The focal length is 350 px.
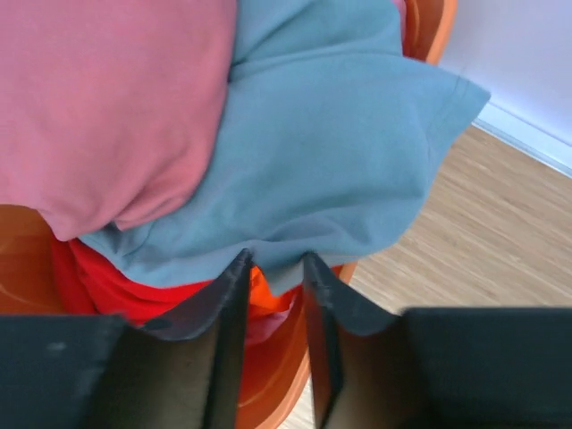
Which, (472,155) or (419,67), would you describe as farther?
(472,155)

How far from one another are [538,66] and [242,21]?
0.858 feet

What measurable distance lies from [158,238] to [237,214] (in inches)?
2.45

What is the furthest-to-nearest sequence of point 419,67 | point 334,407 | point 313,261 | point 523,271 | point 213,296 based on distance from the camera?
point 523,271 > point 419,67 > point 313,261 > point 213,296 > point 334,407

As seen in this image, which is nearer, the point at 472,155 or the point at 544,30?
the point at 544,30

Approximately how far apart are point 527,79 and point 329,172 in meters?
0.267

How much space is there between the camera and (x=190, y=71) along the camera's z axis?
7.85 inches

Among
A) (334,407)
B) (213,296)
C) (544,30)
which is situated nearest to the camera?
(334,407)

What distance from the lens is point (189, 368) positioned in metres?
0.050

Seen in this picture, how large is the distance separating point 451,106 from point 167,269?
18.4 cm

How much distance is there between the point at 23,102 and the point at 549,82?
40.2 centimetres

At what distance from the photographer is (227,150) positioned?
208mm

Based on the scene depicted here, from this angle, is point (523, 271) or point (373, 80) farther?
point (523, 271)

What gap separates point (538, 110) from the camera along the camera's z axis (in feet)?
1.138

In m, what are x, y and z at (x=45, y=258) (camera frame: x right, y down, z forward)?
(-0.216, 0.038, 0.311)

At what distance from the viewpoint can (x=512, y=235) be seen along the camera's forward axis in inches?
14.32

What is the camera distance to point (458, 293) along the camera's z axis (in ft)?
1.195

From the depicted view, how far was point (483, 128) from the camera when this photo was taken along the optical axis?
14.74 inches

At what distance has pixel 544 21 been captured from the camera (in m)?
0.261

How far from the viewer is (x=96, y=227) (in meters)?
0.217

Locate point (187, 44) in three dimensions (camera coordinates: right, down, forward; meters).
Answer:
(-0.056, -0.097, 0.195)

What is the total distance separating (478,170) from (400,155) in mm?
254

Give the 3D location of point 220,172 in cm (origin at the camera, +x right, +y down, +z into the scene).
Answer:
(-3.9, -2.6, 20.9)
